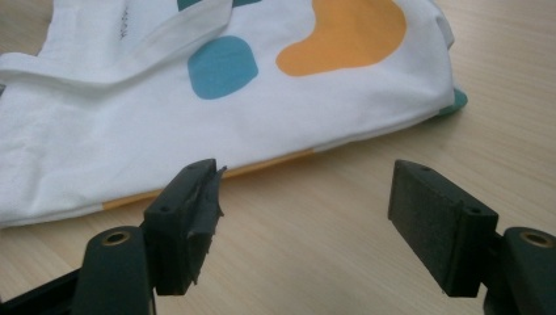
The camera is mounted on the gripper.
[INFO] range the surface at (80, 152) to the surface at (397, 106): 23.5 cm.
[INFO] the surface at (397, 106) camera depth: 19.9 cm.
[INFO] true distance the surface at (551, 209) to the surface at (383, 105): 11.7 cm.
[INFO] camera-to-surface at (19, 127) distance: 22.8 cm.
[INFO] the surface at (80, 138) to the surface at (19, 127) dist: 5.6 cm.
